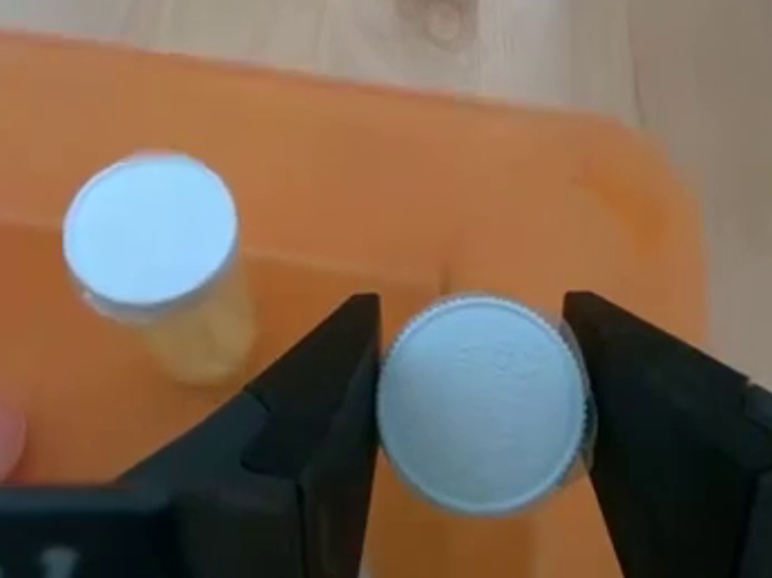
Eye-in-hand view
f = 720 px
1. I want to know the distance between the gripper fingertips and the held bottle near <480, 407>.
22 millimetres.
